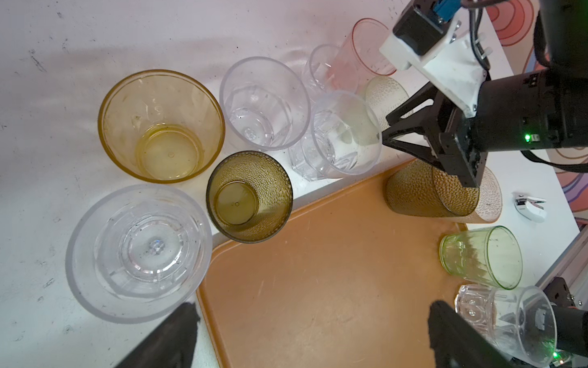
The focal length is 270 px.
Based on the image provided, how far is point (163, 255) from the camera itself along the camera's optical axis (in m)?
0.273

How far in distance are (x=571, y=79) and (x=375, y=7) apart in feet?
1.153

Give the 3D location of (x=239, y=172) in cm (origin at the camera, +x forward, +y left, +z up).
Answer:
(27.0, 5.1, 1.2)

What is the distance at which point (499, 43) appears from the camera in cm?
56.9

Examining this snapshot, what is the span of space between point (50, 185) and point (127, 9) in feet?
0.606

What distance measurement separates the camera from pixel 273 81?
0.885 ft

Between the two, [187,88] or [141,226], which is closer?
[187,88]

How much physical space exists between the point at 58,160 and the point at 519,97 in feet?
1.264

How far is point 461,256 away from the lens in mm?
370

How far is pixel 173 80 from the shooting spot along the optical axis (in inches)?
8.51

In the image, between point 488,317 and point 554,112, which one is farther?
point 488,317

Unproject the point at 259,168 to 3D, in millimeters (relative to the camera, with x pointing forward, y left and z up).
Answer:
(261, 31, 15)

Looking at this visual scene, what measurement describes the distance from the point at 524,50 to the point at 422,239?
54.0cm

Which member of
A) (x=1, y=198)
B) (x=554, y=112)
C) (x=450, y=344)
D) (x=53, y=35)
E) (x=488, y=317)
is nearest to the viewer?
(x=450, y=344)

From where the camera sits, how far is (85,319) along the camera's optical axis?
0.818ft

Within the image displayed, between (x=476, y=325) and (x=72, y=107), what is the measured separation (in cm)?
53.0

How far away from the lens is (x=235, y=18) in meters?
0.341

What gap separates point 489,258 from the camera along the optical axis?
0.334 m

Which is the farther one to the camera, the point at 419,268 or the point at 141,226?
the point at 419,268

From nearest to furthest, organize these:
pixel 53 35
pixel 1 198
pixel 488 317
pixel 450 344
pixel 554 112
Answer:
pixel 450 344, pixel 554 112, pixel 1 198, pixel 53 35, pixel 488 317

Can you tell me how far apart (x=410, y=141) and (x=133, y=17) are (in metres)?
0.327

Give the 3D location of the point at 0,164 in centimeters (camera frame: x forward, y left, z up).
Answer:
(24.3, 24.2, 1.7)

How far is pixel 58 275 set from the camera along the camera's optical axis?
24.7 cm
